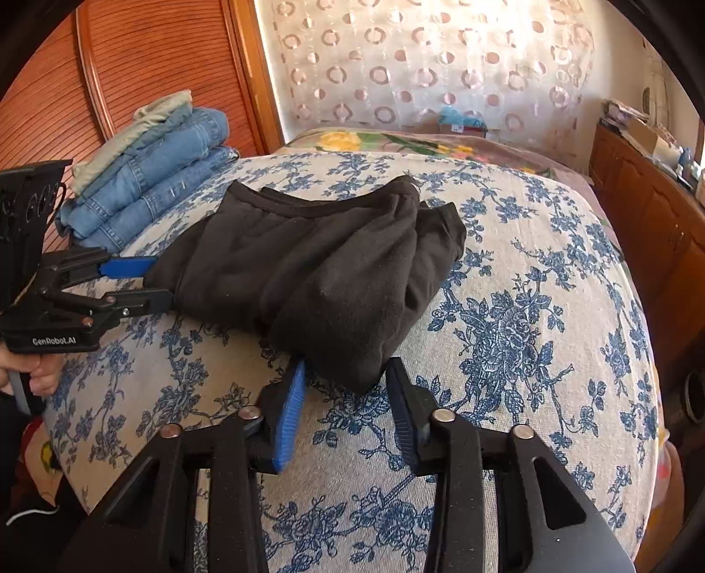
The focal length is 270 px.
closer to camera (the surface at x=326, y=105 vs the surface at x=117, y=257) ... the surface at x=117, y=257
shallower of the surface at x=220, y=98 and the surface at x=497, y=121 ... the surface at x=220, y=98
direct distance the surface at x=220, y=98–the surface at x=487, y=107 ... 159.9 centimeters
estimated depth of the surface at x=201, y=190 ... 33.7 centimeters
